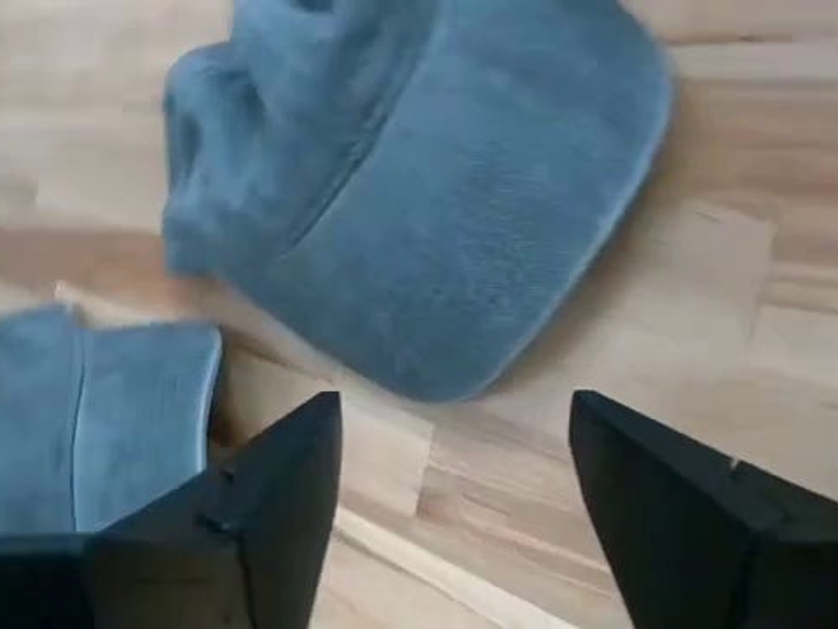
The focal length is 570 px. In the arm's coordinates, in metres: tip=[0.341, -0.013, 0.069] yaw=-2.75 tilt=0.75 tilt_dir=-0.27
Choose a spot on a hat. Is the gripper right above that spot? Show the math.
Hat: at (414, 138)
Where the gripper would land: (598, 393)
Gap right in the picture ≈ -0.036 m
Gap up in the picture ≈ 0.073 m
Picture right, in the arm's axes = (cos(yaw), sin(yaw)) = (cos(-2.75), sin(-2.75)) = (-0.924, -0.382)
Picture up, in the arm's axes = (-sin(yaw), cos(yaw)) = (0.382, -0.924)
Move = gap right · picture right + gap up · picture up = -0.036 · (-0.924, -0.382) + 0.073 · (0.382, -0.924) = (0.061, -0.054) m
New position = tip + move = (0.341, -0.013) + (0.061, -0.054) = (0.402, -0.067) m
Distance to move = √(0.061² + (-0.054)²) = 0.081 m
Lined up (within 0.02 m)? 0.081 ≥ 0.02, so no
